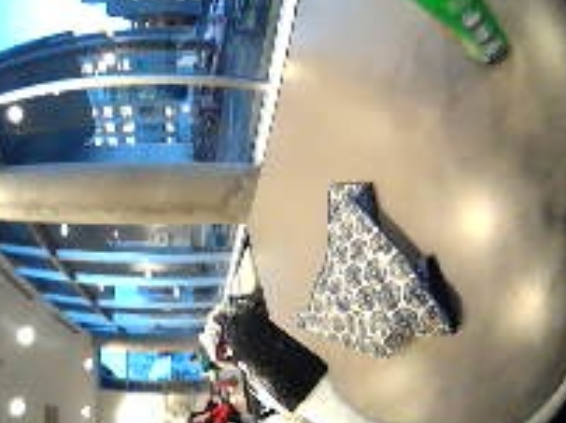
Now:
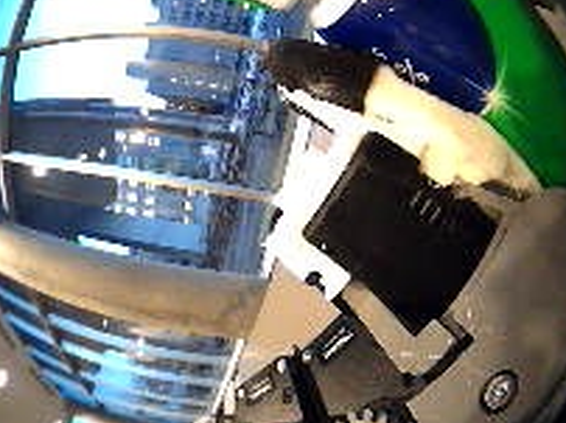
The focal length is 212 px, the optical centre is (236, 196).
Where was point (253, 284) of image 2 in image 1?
[248, 170]
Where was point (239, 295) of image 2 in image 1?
[236, 179]
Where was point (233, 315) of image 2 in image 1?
[233, 198]
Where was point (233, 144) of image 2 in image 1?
[211, 51]
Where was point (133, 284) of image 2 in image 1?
[133, 186]
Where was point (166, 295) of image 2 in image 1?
[167, 190]
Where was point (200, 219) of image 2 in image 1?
[185, 128]
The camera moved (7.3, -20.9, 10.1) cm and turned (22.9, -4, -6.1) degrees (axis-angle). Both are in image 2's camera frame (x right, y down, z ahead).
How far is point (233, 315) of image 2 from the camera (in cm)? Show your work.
Match in image 1: (233, 198)
Lens distortion: too large to triangulate
Depth ~ 154.0 cm
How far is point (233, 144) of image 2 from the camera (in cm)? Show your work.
Match in image 1: (211, 51)
Lens distortion: too large to triangulate
Depth ~ 398.5 cm
